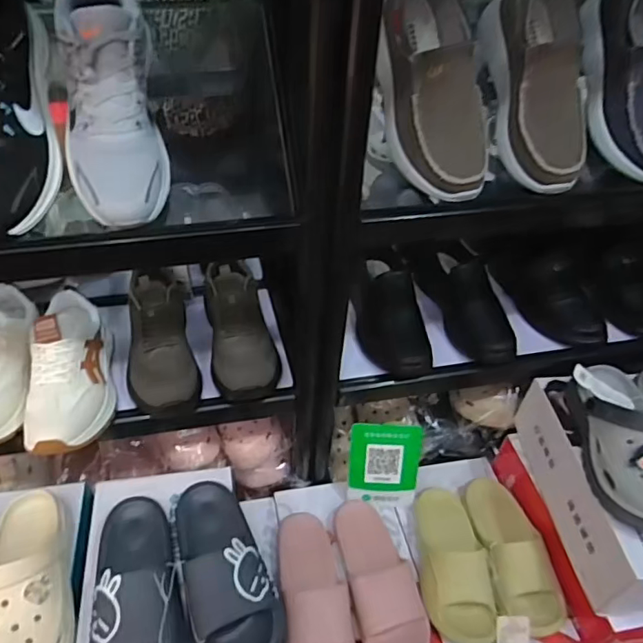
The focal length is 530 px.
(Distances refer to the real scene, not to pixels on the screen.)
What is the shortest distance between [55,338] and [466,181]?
54.5 cm

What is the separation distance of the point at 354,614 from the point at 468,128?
65.7cm

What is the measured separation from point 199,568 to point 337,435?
40.8cm

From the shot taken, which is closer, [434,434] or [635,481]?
[635,481]

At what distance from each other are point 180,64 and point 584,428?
4.276 ft

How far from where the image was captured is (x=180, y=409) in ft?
2.296

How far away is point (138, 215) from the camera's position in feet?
1.791

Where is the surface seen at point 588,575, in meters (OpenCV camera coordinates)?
(0.357, 0.342, 0.716)

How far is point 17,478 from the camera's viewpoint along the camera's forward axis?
0.848m

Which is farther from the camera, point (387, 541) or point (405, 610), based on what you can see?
point (387, 541)

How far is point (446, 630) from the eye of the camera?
28.69 inches

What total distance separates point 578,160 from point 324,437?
526mm

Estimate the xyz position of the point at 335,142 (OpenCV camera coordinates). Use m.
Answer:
(0.012, -0.177, 0.538)

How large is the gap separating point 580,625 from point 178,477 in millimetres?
625

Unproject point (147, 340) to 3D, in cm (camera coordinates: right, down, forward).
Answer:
(-24.9, 2.8, 73.5)

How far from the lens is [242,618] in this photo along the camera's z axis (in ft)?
1.998

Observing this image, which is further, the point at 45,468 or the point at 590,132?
the point at 45,468

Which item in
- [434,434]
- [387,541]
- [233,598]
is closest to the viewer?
[233,598]

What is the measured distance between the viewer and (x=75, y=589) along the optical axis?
0.648 meters

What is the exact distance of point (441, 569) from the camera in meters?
0.771

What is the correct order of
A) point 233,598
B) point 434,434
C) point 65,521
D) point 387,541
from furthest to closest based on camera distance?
point 434,434 → point 387,541 → point 65,521 → point 233,598

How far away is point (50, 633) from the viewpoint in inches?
22.48

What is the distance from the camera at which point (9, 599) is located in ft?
1.880
